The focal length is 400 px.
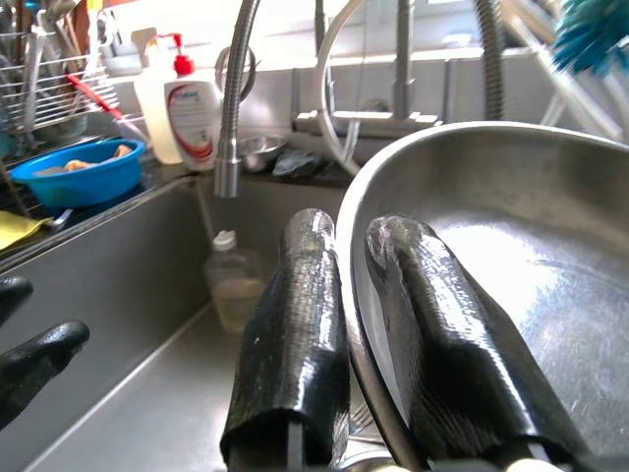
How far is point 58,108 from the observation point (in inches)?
23.58

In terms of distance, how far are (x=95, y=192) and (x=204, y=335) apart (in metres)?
0.260

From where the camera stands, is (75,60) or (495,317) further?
(75,60)

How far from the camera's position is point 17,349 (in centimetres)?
19.4

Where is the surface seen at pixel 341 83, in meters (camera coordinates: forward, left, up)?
(0.477, -0.032, 0.178)

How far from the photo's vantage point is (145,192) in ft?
1.797

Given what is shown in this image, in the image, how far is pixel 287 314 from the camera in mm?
61

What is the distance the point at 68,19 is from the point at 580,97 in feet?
2.161

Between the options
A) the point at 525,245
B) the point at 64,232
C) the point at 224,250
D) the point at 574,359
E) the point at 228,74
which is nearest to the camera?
the point at 574,359

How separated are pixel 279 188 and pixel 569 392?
0.444 meters

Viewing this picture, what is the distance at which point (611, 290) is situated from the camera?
15.5cm

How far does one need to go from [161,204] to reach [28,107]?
9.44 inches

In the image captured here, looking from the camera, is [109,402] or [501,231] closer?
[501,231]

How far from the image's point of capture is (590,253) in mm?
166

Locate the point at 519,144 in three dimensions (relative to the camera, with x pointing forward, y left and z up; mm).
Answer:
(161, -84, 35)

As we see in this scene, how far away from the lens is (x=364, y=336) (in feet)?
0.248

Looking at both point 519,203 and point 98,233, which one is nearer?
point 519,203

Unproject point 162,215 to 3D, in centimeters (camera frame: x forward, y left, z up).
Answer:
(56.0, 21.8, 1.9)

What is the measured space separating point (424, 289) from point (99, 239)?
507mm

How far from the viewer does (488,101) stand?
0.270m

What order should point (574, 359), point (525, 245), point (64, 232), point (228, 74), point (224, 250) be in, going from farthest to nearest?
point (224, 250) → point (64, 232) → point (228, 74) → point (525, 245) → point (574, 359)

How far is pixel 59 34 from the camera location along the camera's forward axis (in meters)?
0.581

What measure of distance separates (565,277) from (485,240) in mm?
35
